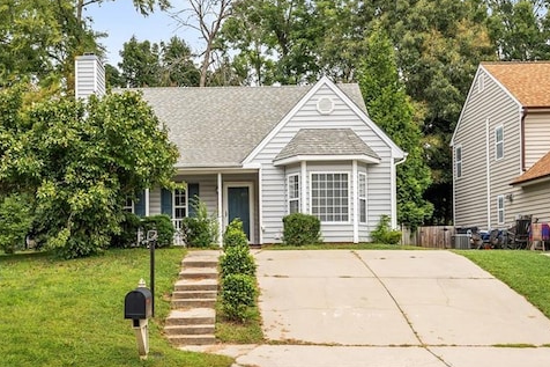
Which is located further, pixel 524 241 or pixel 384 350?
pixel 524 241

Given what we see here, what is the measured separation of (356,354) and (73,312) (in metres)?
4.30

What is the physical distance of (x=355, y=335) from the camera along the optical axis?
41.1 ft

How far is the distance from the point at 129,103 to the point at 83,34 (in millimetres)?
21726

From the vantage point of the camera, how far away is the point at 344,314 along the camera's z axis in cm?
1355

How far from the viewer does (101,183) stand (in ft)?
54.6

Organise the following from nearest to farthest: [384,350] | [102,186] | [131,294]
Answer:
[131,294], [384,350], [102,186]

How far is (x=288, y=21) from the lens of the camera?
4260cm

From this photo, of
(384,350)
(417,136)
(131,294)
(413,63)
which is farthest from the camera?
(413,63)

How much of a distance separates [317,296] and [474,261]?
485 centimetres

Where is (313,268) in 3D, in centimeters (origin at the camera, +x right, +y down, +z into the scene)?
(83, 181, 1704)

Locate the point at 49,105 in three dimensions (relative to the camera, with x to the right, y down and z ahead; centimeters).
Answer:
(-490, -168, 1687)

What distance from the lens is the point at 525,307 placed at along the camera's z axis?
1419 centimetres

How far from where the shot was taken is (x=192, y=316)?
40.8 ft

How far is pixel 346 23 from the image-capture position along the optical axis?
41.0m

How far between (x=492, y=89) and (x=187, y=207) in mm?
12093

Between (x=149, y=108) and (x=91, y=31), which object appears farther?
(x=91, y=31)

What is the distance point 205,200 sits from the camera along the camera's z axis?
80.8 ft

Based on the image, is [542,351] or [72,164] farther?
[72,164]

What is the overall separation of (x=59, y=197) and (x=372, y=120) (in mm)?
12754

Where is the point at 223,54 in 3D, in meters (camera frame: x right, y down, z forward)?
(-2.81, -7.01, 42.82)

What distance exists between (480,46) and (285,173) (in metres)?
17.1

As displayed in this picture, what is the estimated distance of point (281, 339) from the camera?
12.1 meters
